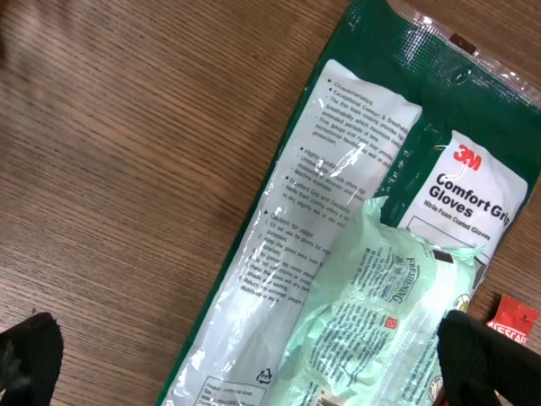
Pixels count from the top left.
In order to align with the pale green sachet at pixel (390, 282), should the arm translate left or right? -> right
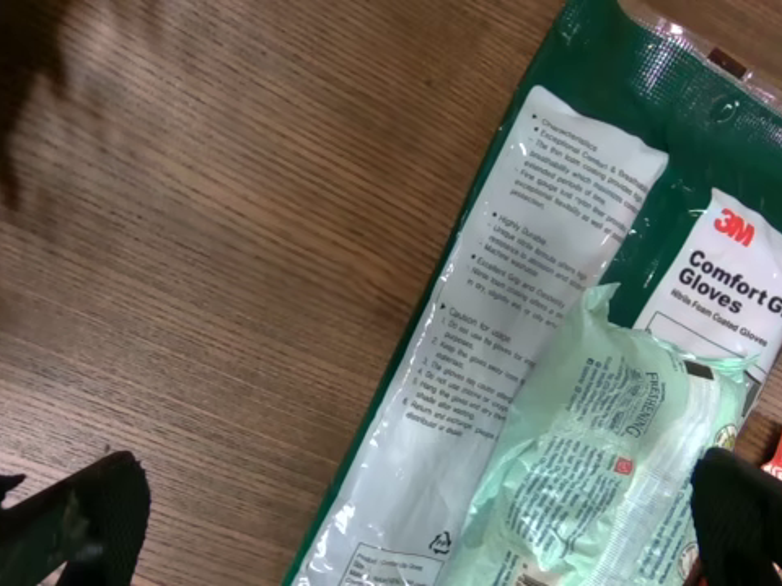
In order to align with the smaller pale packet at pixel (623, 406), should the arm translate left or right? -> right
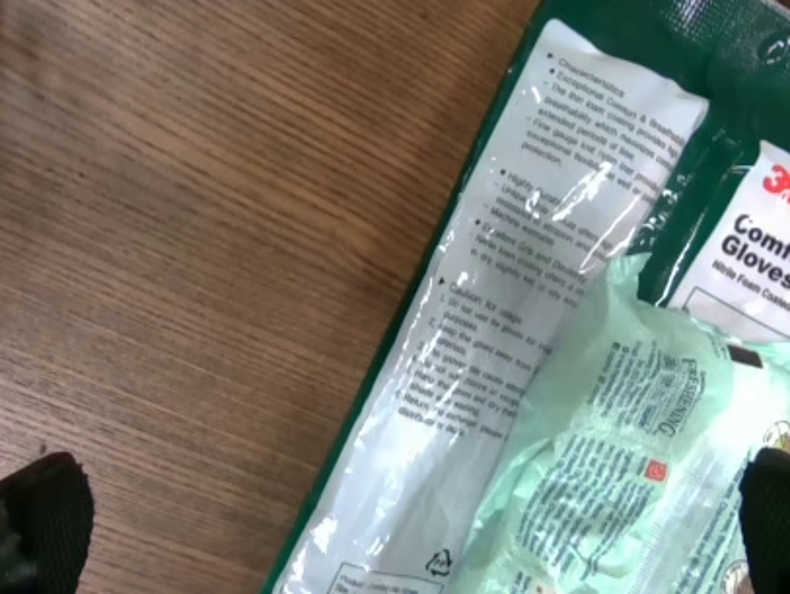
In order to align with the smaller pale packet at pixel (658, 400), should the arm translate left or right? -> right
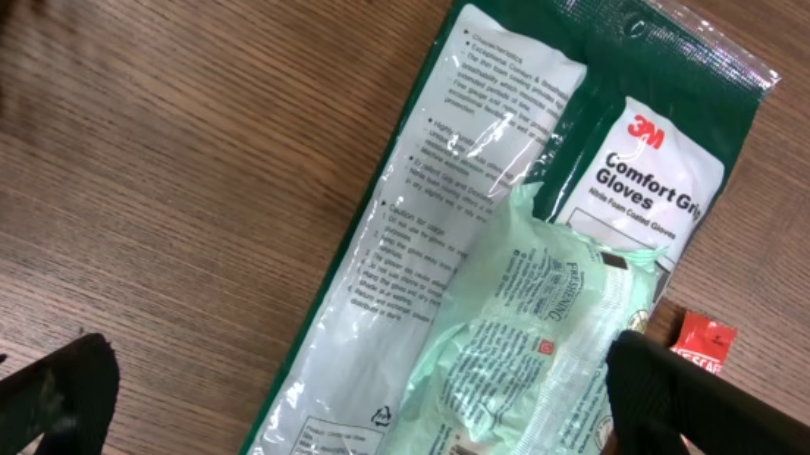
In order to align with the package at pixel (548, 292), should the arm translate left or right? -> right
